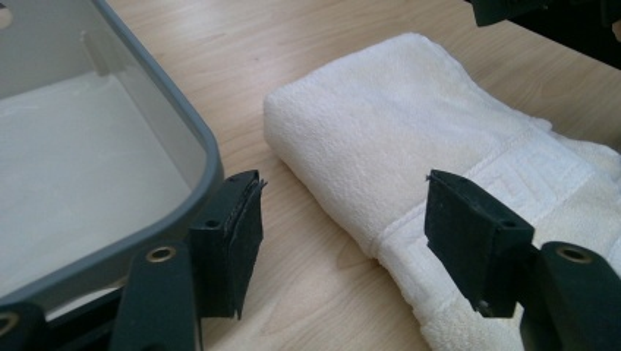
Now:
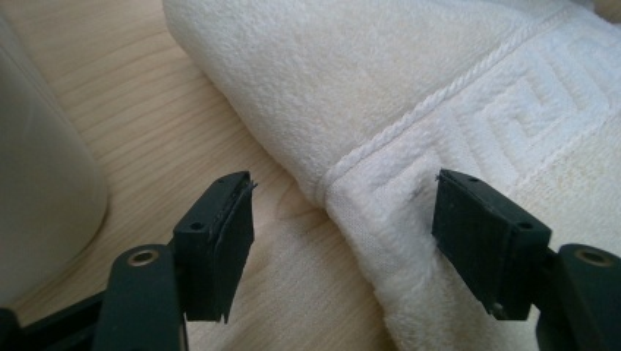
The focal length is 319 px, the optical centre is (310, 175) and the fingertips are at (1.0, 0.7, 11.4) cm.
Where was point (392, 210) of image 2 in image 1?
[420, 258]
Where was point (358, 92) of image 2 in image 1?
[396, 187]
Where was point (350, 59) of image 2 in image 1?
[391, 167]
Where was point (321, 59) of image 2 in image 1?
[373, 167]
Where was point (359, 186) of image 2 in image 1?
[398, 243]
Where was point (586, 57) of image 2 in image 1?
[539, 167]
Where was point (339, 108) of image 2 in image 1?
[384, 197]
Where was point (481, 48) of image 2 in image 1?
[470, 162]
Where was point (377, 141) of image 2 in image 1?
[408, 216]
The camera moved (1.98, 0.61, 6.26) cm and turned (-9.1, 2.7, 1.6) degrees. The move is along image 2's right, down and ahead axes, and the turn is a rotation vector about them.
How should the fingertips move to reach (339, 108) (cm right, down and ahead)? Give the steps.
In image 1: (384, 197)
Lens distortion: small
Without the rotation = (384, 197) rotated by (9.1, -2.7, -1.6) degrees = (368, 144)
Shift in y = 144 − 108 = 36 px
Pixels from centre = 144 − 175 = -31 px
Depth = (focal length × move down − pixels from centre × move ahead) / shift = (319 × 0.61 − (-31) × 6.26) / 36 = (194.59 − (-194.06)) / 36 = 388.65 / 36 = 10.8 cm
Right of the camera = (x − centre x) × depth / focal length = (339 − 310) × 10.8 / 319 = 1.0 cm
Down from the camera = (y − centre y) × depth / focal length = (108 − 175) × 10.8 / 319 = -2.3 cm
Offset = (right, down, depth) − fingertips = (1.0, -2.3, 10.8) − (1.0, 0.7, 11.4) = (0.0, -3.0, -0.6) cm
Is that point where the fingertips would close? no
